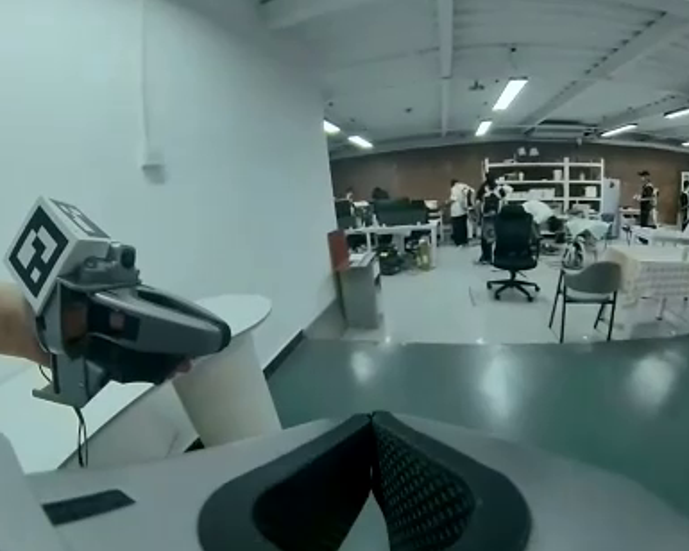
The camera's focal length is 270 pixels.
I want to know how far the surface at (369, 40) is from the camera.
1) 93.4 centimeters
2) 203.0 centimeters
2)
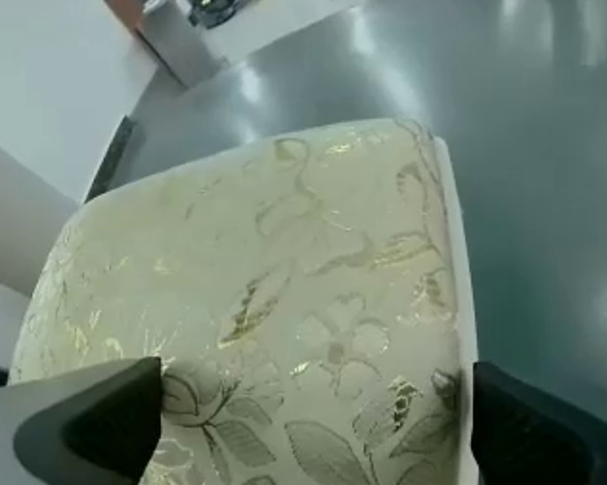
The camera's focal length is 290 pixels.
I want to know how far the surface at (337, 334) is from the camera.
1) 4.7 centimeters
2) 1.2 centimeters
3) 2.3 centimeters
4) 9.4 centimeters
4)
